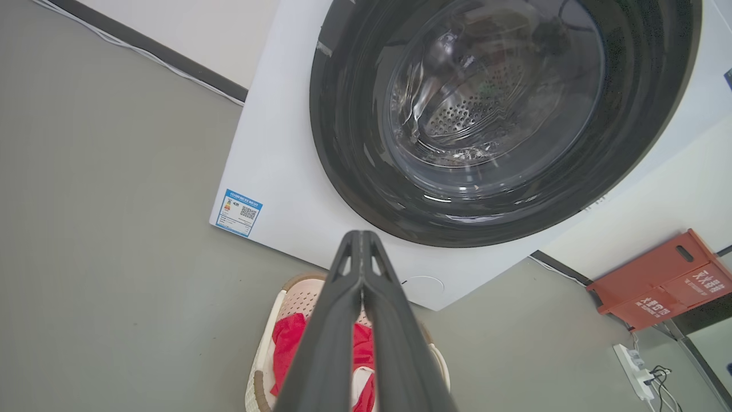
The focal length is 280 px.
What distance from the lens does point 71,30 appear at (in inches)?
29.18

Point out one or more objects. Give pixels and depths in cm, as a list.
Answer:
- white power strip (632,366): 124.8 cm
- orange-red box (658,281): 137.3 cm

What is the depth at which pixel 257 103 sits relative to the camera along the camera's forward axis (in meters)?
0.40

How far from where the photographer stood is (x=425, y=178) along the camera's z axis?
484mm

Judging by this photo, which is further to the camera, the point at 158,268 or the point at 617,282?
the point at 617,282

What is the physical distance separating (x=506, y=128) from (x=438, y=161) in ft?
0.41

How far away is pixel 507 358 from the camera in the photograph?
83.2cm

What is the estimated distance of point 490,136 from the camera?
0.47 m

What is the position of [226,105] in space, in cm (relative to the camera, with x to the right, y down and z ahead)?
(-45.7, -37.8, 92.2)

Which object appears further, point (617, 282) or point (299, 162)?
point (617, 282)

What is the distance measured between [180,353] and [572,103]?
0.71 m

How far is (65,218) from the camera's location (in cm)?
45.0

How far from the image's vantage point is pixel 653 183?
1149 mm

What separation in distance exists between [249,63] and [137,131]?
19.42 inches

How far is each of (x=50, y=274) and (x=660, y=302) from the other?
7.701ft

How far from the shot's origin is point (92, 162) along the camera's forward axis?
0.54m

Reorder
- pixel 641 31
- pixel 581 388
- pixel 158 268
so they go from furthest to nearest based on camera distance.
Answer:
pixel 581 388, pixel 158 268, pixel 641 31

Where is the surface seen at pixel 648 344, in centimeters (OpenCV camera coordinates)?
(180.8, 79.8, 167.8)
